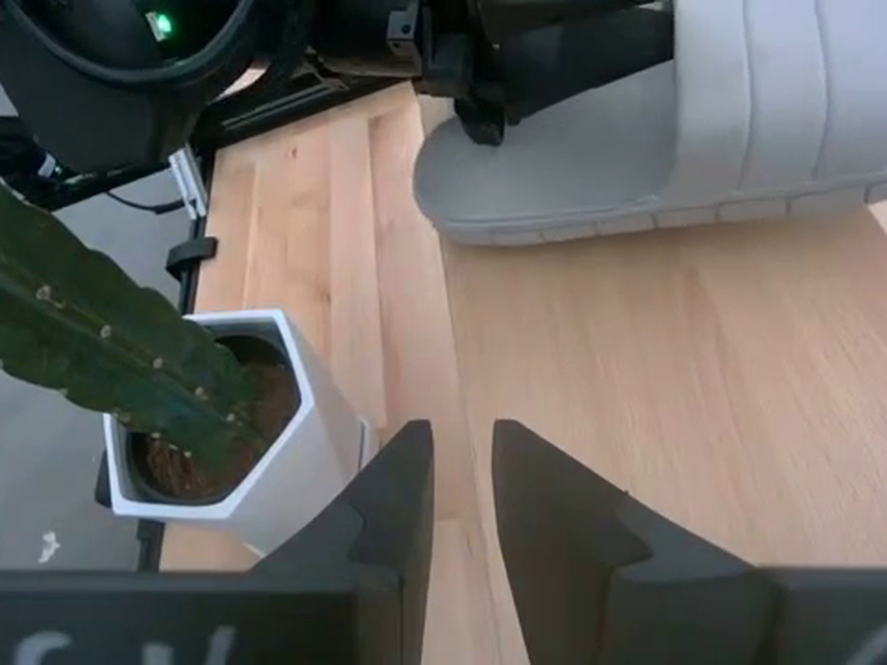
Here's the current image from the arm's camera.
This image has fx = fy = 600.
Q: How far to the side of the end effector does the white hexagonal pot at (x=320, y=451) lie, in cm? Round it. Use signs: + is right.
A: -6
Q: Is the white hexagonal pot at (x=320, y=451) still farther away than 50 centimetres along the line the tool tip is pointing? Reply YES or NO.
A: NO
